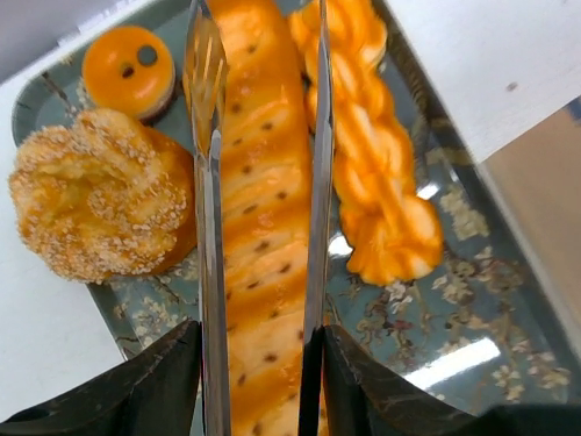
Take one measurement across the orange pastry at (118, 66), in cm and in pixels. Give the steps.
Actual size ~ 6.9 cm
Opposite edges: (85, 56), (173, 83)
Apparent size = sqrt((173 - 85)**2 + (83 - 56)**2) = 92 px
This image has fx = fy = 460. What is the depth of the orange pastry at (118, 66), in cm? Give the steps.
Depth = focal length * actual size / apparent size = 460 * 6.9 / 92 = 34.5 cm
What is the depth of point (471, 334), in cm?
34.9
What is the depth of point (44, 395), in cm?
39.7
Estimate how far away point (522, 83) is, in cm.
34.2
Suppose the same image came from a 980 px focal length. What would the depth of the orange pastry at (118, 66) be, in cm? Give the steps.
Depth = focal length * actual size / apparent size = 980 * 6.9 / 92 = 73.5 cm
